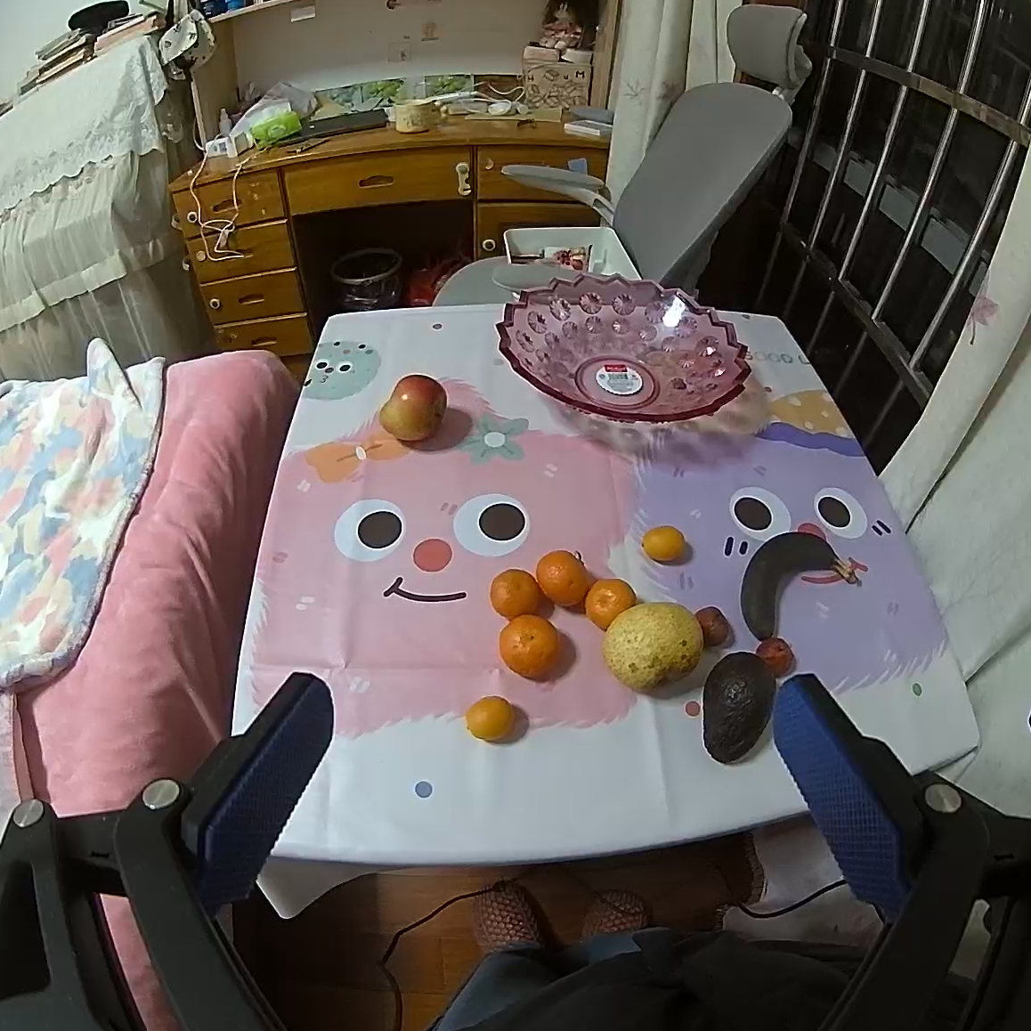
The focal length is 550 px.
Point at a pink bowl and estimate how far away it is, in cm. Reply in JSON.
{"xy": [616, 347], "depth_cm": 66.0}
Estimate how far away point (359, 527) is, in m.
0.492
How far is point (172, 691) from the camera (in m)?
0.534
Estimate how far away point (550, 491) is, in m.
0.529
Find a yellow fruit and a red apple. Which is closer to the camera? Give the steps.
Yellow fruit: at (655, 640), depth: about 37.3 cm
Red apple: at (413, 411), depth: about 52.3 cm
Comparison: 37.3 < 52.3
Answer: yellow fruit
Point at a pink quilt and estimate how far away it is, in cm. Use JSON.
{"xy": [141, 704], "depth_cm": 49.5}
